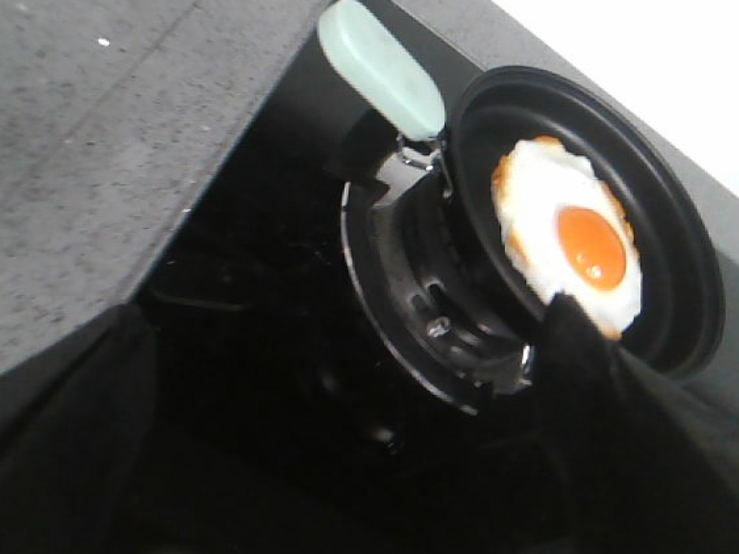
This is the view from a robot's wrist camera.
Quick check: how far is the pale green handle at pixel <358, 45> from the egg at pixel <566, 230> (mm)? 143
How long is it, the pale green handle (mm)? 62
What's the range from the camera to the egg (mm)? 305
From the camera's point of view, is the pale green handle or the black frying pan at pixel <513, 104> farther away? black frying pan
